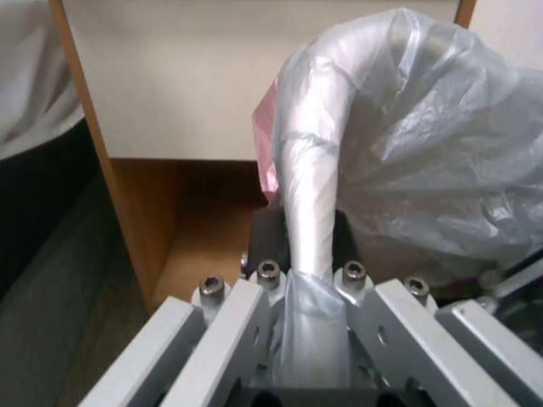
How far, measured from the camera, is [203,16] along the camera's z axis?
0.804 feet

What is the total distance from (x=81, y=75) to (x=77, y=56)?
1.4 centimetres

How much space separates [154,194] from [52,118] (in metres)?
0.18

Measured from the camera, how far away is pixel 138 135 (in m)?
0.30

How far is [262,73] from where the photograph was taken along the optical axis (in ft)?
0.87

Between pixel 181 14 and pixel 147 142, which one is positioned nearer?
pixel 181 14

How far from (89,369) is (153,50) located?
0.45 m

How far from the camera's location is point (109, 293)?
56.3cm

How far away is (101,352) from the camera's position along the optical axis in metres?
0.49

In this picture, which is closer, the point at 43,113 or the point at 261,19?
the point at 261,19

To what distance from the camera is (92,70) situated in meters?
0.28

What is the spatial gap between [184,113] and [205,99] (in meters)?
0.03

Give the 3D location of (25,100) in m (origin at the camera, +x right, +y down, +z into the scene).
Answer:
(-0.268, -0.085, 0.302)

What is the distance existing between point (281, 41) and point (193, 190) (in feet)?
1.55

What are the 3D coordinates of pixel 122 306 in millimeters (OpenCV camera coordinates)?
(-292, 151, 545)

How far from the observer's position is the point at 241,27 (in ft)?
0.81

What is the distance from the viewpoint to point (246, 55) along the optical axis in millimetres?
258

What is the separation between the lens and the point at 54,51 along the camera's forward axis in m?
0.34

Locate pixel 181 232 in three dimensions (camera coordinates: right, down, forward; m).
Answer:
(-0.190, 0.045, 0.590)

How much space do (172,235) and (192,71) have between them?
36.4 cm
